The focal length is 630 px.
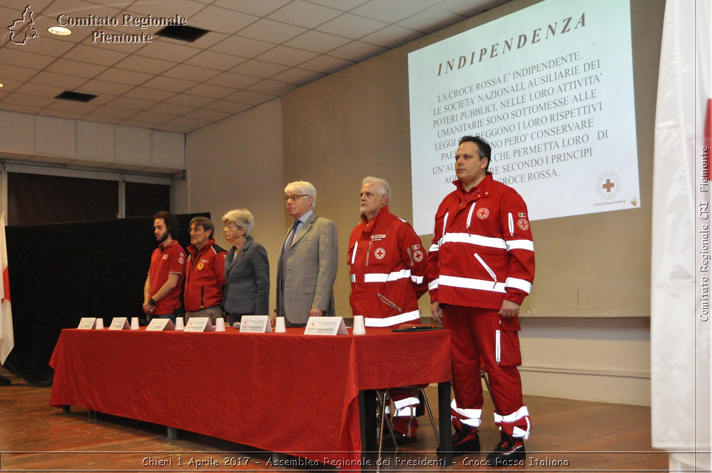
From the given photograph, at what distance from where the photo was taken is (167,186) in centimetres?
991

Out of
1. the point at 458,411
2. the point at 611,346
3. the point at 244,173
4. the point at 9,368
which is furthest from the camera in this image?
the point at 244,173

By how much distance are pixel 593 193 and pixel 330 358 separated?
9.08ft

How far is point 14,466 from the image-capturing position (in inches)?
111

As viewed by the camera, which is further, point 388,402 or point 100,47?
point 100,47

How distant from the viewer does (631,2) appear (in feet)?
14.0

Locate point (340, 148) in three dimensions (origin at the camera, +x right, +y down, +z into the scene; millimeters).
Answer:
(-162, -923, 6664)

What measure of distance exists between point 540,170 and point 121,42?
397 centimetres

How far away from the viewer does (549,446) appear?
302 centimetres

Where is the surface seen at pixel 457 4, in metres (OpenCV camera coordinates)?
(0.84, -1.92, 5.24)

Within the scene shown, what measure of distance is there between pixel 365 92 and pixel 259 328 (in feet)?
13.1

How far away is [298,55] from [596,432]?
4.52 meters

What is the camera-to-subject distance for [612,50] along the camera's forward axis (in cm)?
433

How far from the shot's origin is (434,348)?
2.68m

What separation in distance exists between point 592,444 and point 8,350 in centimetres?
531

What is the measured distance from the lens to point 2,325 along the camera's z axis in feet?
19.6

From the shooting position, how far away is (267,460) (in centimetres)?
287

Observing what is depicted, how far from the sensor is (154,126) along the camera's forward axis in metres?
8.95

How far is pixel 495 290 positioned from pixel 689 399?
1.59m

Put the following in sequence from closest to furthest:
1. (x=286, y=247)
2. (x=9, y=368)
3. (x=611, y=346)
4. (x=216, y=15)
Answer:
(x=286, y=247) < (x=611, y=346) < (x=216, y=15) < (x=9, y=368)

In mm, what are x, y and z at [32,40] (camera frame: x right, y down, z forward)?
(-2970, -1800, 5805)

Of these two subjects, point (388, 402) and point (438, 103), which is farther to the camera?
point (438, 103)

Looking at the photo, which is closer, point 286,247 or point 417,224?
point 286,247
